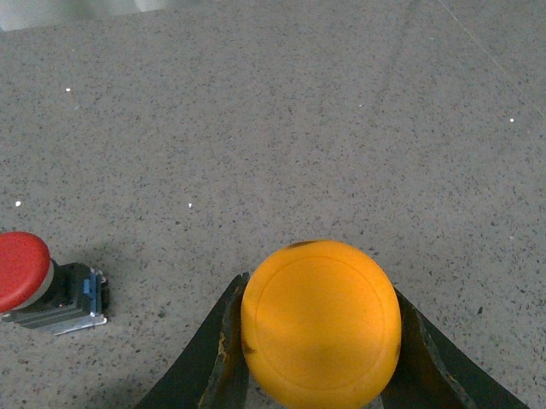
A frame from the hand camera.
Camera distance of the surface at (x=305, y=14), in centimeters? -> about 38.9 cm
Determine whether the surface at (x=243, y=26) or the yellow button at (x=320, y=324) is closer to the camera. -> the yellow button at (x=320, y=324)
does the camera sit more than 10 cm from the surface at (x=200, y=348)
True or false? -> false
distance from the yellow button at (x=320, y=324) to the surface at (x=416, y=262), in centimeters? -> about 17.9 cm
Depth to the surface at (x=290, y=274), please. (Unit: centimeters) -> about 8.0 cm
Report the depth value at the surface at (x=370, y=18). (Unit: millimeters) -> about 387 mm
